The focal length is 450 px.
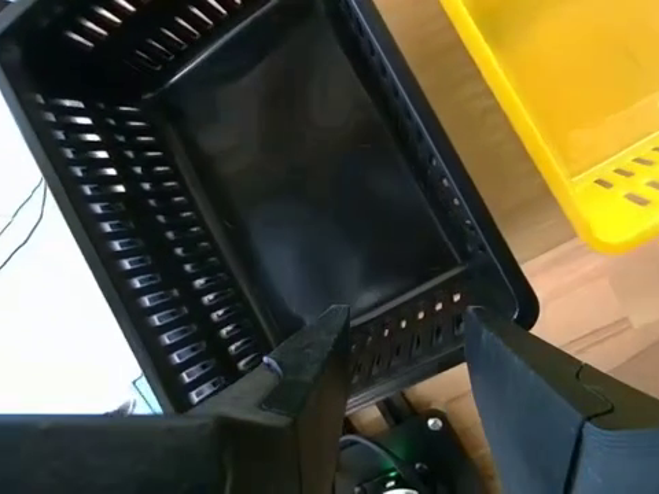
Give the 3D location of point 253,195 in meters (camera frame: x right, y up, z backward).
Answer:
(-0.033, 0.023, -0.201)

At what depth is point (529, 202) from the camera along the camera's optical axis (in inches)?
6.61

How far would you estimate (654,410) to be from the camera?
0.055 meters

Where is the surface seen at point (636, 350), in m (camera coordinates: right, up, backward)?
(0.220, -0.074, -0.295)

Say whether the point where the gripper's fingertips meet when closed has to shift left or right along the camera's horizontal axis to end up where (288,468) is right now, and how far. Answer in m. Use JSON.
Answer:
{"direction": "left", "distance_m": 0.026}

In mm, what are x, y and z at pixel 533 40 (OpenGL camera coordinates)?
(77, 79, -161)

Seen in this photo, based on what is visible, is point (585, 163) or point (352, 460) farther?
point (352, 460)

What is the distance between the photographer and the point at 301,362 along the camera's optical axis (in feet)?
0.244

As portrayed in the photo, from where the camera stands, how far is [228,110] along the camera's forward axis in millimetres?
199

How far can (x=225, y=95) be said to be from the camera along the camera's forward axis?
0.198m

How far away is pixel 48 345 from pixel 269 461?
0.471m

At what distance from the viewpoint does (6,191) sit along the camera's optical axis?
1.383ft

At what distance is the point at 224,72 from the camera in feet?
0.645

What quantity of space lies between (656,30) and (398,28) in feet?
0.309

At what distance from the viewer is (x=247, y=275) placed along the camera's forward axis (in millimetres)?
205

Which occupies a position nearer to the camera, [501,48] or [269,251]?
[501,48]

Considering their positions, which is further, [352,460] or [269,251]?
[352,460]

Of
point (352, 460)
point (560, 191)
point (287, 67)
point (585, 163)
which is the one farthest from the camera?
point (352, 460)

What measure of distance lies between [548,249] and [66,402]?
0.454 m

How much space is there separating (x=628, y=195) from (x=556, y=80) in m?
0.060

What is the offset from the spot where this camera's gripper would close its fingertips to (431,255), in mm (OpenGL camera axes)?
(20, 16, -68)

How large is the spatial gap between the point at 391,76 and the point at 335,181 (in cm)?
6.4

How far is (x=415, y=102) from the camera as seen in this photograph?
125mm

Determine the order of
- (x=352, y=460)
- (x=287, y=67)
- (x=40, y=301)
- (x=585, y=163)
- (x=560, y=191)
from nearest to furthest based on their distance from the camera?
(x=560, y=191) < (x=585, y=163) < (x=287, y=67) < (x=352, y=460) < (x=40, y=301)

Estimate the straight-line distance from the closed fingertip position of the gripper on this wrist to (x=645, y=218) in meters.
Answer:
0.068

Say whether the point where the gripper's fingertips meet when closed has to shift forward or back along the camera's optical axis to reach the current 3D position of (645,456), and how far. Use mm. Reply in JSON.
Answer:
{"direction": "back", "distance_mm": 64}

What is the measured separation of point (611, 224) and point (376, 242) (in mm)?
90
